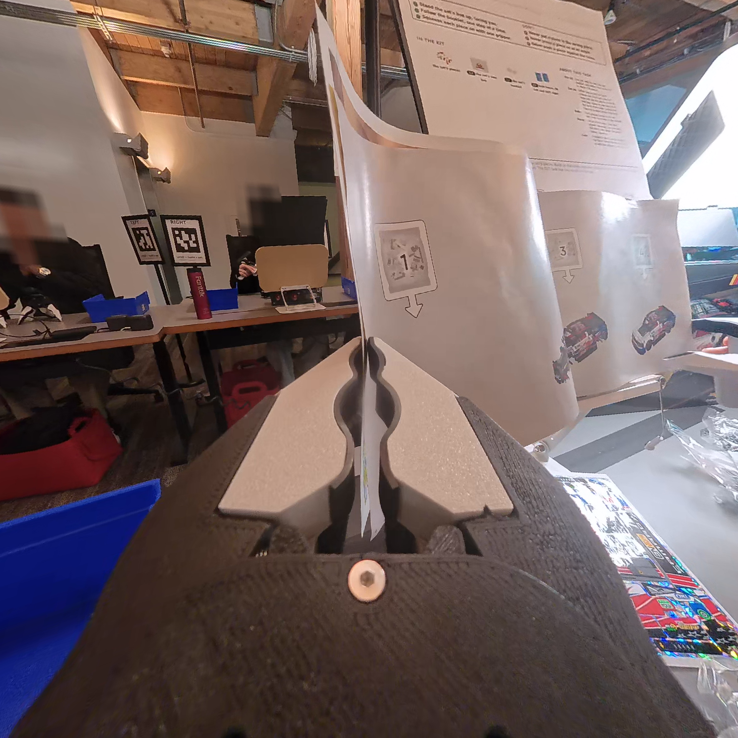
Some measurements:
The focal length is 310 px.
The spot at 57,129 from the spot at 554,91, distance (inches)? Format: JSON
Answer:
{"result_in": 180.4}
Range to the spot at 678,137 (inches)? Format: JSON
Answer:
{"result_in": 17.0}
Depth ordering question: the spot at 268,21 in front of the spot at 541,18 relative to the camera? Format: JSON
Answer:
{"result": false}
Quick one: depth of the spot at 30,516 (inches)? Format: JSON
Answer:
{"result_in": 10.2}
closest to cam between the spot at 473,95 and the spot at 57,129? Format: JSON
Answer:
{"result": "spot at 473,95"}
